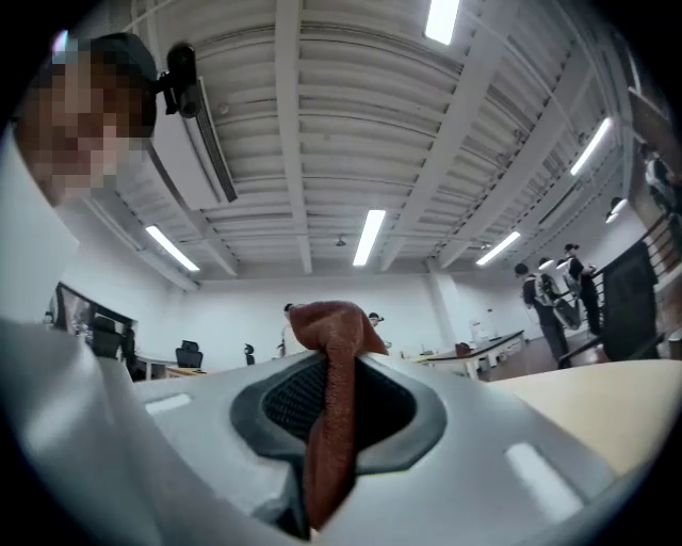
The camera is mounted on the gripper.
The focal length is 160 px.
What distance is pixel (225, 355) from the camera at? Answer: 264.5 centimetres.
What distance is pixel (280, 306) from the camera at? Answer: 324.6 centimetres.
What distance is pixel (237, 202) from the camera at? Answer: 209.4 centimetres.
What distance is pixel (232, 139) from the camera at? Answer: 130.8 centimetres.
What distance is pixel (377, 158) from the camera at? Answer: 176.1 centimetres.
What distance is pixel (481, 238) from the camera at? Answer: 317.1 centimetres.
